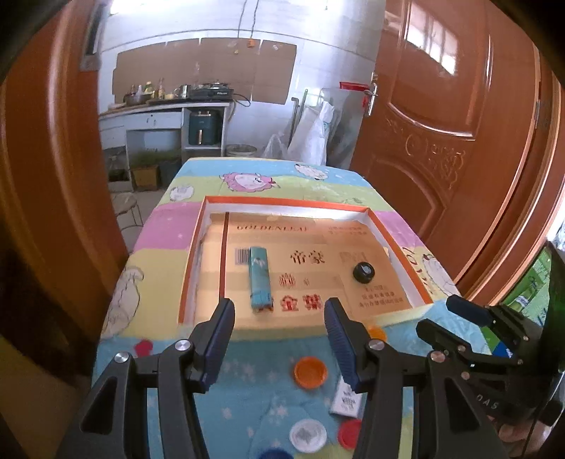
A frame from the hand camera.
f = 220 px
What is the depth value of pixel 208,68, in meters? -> 1.378m
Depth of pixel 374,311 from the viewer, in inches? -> 9.6in
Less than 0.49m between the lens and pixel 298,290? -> Yep
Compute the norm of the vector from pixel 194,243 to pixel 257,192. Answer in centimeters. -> 21.8cm
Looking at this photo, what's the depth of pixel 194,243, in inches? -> 10.0in
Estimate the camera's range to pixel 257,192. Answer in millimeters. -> 433mm
